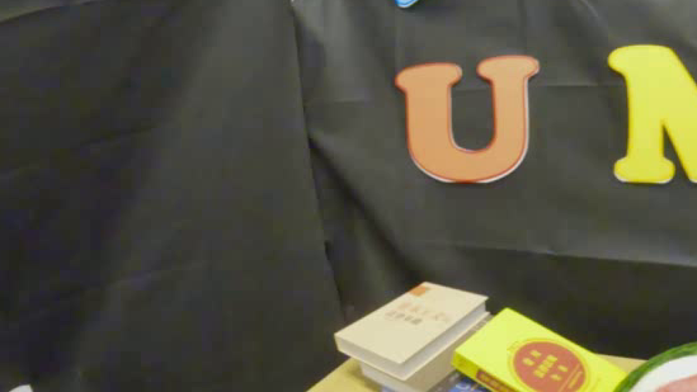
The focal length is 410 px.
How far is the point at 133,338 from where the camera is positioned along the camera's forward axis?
0.795 meters

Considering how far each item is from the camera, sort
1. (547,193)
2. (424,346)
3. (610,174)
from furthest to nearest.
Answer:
(547,193), (610,174), (424,346)

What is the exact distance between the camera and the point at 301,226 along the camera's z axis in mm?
1065

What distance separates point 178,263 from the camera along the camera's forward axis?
0.876 m

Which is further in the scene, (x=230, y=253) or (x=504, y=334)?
(x=230, y=253)

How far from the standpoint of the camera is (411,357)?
0.574m

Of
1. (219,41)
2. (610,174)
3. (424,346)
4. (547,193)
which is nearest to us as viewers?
(424,346)

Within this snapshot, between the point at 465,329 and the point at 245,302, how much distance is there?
558 mm

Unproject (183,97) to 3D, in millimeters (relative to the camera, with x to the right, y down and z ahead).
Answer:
(-395, -268, 872)

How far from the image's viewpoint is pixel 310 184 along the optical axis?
108.5cm

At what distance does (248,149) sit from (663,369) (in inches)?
38.72

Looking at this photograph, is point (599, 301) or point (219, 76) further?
point (219, 76)

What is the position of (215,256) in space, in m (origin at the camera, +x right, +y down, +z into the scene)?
(-0.322, 0.151, 0.928)

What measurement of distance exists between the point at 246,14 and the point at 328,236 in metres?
0.728

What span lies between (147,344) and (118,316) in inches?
4.04

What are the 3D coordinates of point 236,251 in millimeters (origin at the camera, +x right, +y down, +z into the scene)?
(-275, 144, 961)

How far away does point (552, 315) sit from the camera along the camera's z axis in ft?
2.552

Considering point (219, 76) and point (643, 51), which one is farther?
point (219, 76)

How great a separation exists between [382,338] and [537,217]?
437mm

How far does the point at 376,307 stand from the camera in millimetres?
1077

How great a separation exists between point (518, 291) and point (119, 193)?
0.926 meters

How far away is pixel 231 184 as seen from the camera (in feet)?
3.137

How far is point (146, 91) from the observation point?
820 millimetres
